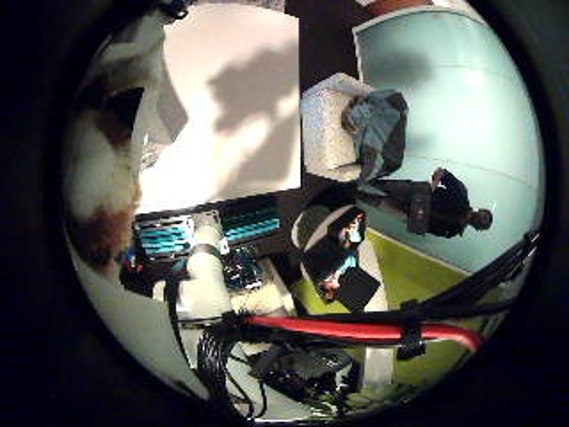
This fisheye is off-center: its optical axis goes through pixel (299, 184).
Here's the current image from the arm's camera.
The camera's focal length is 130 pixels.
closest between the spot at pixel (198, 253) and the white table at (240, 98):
the spot at pixel (198, 253)
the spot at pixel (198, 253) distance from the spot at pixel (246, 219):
23.4 centimetres
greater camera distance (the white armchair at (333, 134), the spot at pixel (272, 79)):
the white armchair at (333, 134)
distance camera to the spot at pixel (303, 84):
126.8 centimetres
